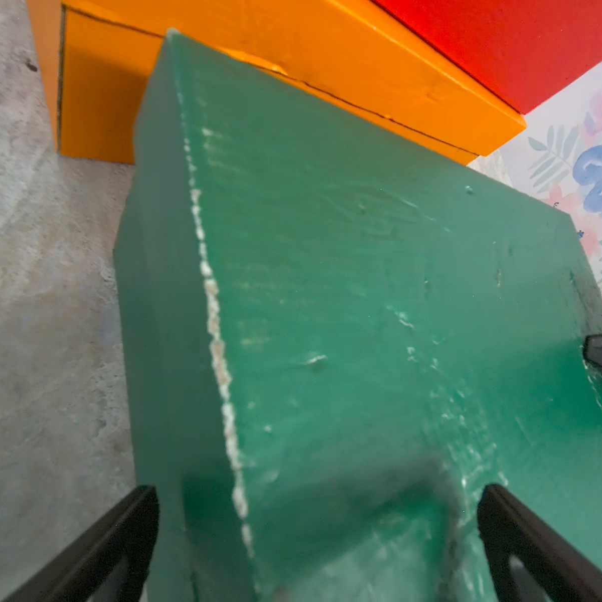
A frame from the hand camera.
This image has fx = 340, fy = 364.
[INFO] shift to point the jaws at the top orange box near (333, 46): right 0.5 cm, then up 11.9 cm
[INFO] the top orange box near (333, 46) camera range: 15.8 cm
